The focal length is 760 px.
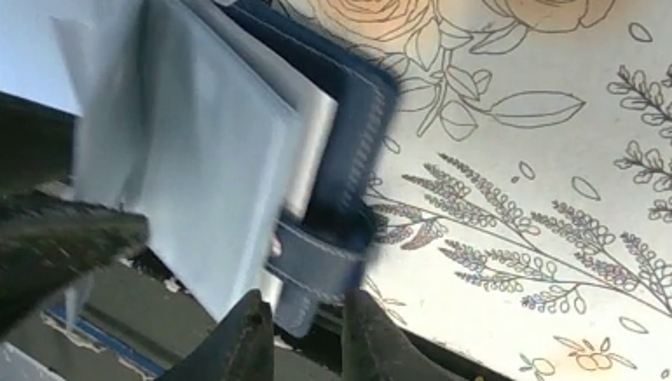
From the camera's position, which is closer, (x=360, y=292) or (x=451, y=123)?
(x=360, y=292)

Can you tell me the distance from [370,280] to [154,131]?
77 mm

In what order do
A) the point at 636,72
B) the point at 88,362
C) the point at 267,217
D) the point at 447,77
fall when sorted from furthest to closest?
the point at 88,362, the point at 267,217, the point at 447,77, the point at 636,72

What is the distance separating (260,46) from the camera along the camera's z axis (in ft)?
0.613

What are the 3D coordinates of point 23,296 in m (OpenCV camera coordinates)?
(-0.073, 0.025, 0.174)

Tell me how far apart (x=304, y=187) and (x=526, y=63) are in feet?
0.213

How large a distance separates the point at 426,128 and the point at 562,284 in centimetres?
4.9

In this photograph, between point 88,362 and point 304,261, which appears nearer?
point 304,261

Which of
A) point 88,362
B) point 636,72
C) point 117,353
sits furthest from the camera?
point 88,362

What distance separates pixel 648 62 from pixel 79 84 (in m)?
0.167

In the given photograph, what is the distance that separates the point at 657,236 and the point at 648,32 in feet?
0.147

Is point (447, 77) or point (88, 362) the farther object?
point (88, 362)

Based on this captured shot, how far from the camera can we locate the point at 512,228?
181 millimetres

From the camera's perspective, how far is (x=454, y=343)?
21.3cm

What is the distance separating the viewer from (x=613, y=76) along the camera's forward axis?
148mm

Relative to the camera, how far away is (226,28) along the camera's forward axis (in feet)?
0.618

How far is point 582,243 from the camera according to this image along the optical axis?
172 millimetres

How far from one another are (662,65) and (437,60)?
0.047 m

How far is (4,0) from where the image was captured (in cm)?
24.3

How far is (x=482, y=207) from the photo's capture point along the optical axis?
0.599 feet

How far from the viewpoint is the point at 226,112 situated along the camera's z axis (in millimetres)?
198

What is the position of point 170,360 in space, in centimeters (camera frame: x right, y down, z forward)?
(-7.1, 7.3, 32.0)

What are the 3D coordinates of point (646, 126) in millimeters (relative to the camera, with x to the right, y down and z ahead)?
(61, -12, 149)
